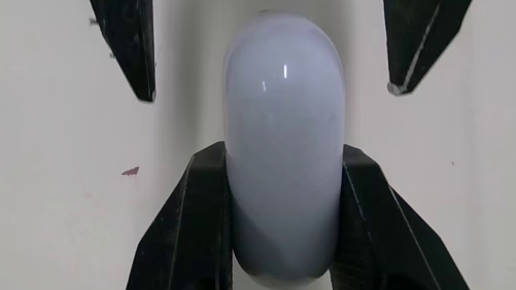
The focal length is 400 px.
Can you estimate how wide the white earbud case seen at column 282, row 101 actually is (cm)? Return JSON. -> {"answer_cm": 2.0}
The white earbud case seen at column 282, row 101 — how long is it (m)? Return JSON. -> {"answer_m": 0.050}
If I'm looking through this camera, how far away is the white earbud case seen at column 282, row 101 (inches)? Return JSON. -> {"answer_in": 2.6}
